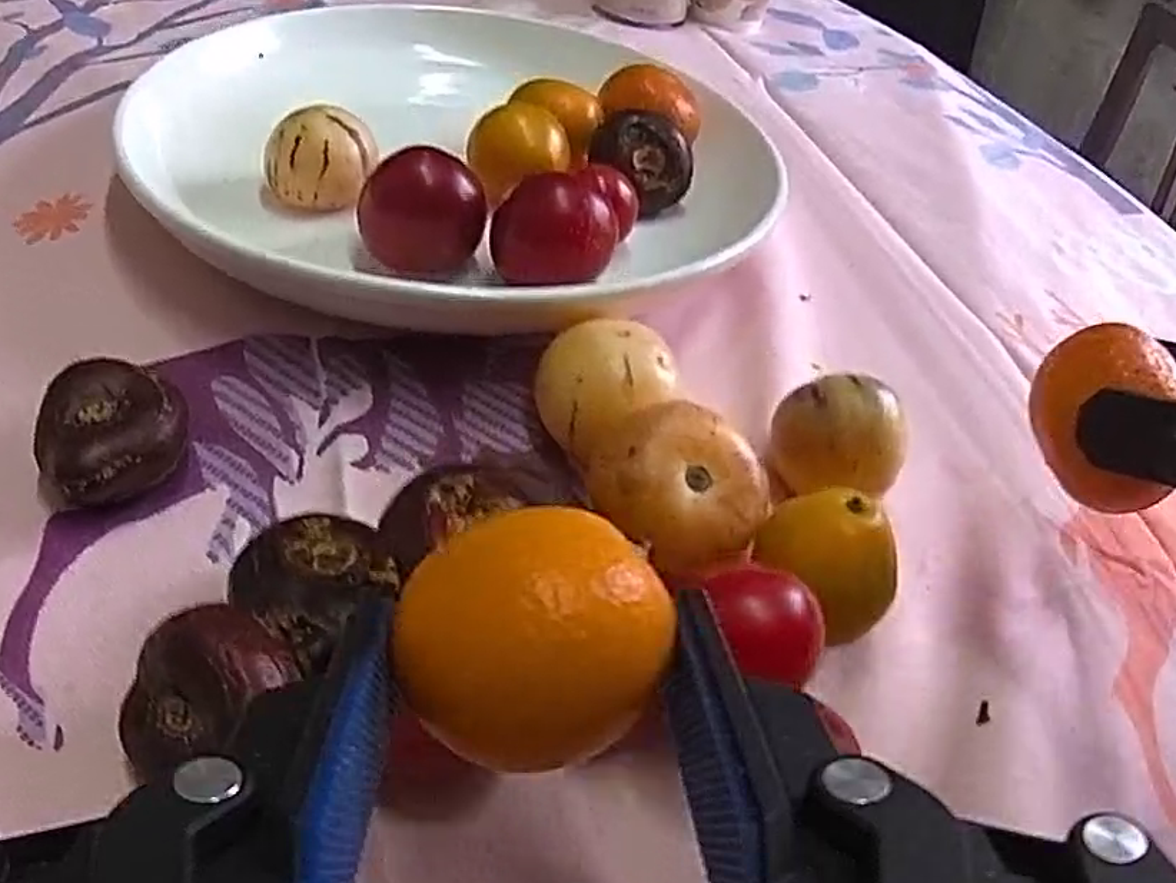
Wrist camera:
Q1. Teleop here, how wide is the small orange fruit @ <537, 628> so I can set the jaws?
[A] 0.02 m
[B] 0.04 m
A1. [B] 0.04 m

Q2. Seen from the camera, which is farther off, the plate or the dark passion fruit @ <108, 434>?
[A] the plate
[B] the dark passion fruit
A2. [A] the plate

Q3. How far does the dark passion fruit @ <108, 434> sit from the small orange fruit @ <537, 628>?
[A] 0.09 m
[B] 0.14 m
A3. [B] 0.14 m

